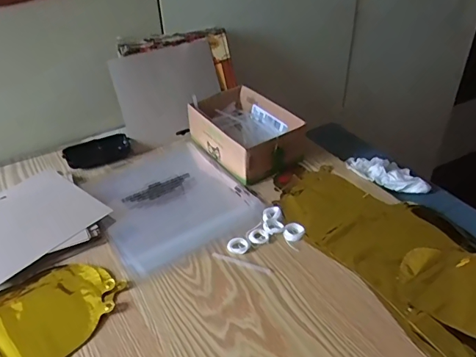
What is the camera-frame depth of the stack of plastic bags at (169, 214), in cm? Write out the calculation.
Edge pixels: (110, 241), (239, 182)
Physical span parallel to the image plane ≈ 22.2 cm
Apparent span = √((239 - 110)² + (241 - 182)²) = 142 px
Focal length ≈ 430 px
Depth = focal length × physical span / apparent span = 430 × 22.2 / 142 = 67.2 cm
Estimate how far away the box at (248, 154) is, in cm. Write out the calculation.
Edge pixels: (189, 103), (289, 164)
Physical span parallel to the image plane ≈ 20.3 cm
Apparent span = √((289 - 189)² + (164 - 103)²) = 117 px
Depth = focal length × physical span / apparent span = 430 × 20.3 / 117 = 74.6 cm
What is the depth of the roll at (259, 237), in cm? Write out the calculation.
Edge pixels: (247, 236), (269, 236)
Physical span parallel to the image plane ≈ 2.9 cm
Apparent span = 269 - 247 = 22 px
Depth = focal length × physical span / apparent span = 430 × 2.9 / 22 = 56.7 cm
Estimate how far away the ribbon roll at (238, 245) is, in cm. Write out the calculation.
Edge pixels: (226, 246), (250, 246)
Physical span parallel to the image plane ≈ 3.2 cm
Apparent span = 250 - 226 = 24 px
Depth = focal length × physical span / apparent span = 430 × 3.2 / 24 = 57.3 cm
